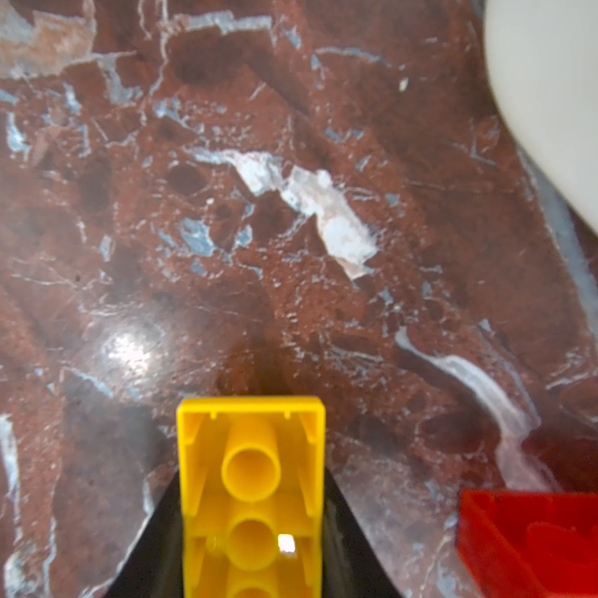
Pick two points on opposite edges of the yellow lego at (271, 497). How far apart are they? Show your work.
Actual size ≈ 3.1 cm
Endpoints: (181, 497), (323, 497)
Size in pixels = 323 - 181 = 142 px
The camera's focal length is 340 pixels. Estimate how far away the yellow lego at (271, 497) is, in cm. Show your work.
Depth = focal length * actual size / size in pixels = 340 * 3.1 / 142 = 7.4 cm
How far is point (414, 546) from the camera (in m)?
0.100
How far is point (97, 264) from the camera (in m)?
0.095
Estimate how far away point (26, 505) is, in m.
0.105
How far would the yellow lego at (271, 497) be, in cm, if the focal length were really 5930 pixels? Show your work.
Depth = focal length * actual size / size in pixels = 5930 * 3.1 / 142 = 129.5 cm
